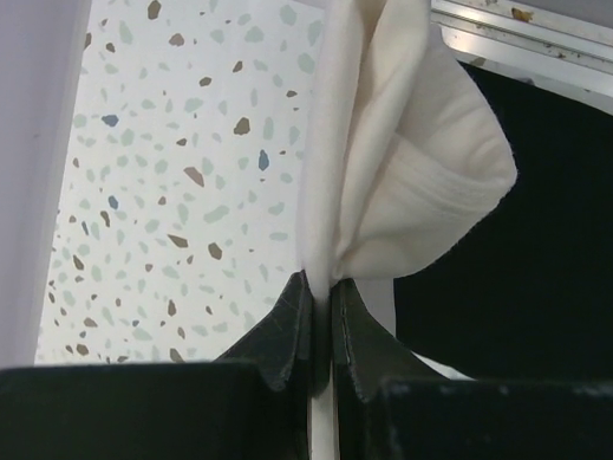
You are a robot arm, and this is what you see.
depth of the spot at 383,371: 2.9 inches
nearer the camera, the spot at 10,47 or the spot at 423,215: The spot at 423,215
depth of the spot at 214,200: 18.9 inches
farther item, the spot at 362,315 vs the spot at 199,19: The spot at 199,19
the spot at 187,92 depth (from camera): 18.4 inches
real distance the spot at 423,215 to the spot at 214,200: 14.4 inches
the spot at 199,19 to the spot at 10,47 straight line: 7.2 inches
